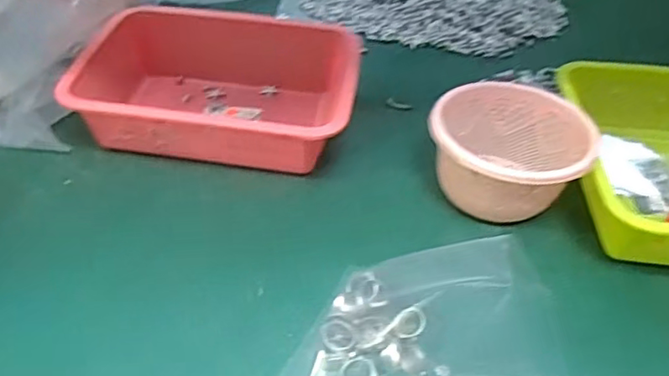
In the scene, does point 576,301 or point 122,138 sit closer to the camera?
point 576,301

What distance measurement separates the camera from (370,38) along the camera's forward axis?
0.894 m

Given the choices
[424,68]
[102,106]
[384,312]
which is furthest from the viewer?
[424,68]

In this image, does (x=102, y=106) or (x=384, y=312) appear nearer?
(x=384, y=312)

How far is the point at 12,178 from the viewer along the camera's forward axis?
0.587m

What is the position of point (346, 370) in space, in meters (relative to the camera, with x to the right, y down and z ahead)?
(0.009, 0.142, 0.454)

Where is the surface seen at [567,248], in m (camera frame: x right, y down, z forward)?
(0.218, 0.059, 0.582)

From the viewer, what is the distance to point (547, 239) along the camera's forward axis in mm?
587

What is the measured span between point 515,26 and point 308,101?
0.372 m

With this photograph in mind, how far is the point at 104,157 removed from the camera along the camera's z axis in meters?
0.632

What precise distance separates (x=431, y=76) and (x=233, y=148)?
0.311 metres

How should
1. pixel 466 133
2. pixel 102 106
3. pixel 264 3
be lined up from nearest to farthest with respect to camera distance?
pixel 102 106, pixel 466 133, pixel 264 3

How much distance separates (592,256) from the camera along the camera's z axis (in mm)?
580

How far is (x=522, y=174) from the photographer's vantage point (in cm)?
55.6

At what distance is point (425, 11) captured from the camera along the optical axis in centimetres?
90.8

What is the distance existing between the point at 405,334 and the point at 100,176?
14.21 inches

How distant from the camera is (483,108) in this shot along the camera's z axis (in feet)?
2.102

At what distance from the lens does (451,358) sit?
1.556 feet

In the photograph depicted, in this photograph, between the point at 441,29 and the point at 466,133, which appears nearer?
the point at 466,133

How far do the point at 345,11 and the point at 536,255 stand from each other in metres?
0.511

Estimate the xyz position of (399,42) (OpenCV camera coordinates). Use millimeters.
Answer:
(92, -210, 882)

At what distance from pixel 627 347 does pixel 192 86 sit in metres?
0.553

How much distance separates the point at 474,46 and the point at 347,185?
35.2 cm
